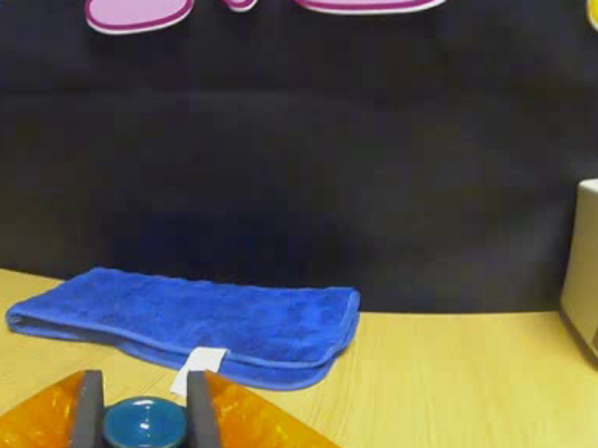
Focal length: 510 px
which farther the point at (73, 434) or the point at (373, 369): point at (373, 369)
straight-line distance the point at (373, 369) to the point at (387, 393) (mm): 42
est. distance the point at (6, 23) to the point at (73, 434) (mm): 548
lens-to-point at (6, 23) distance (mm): 449
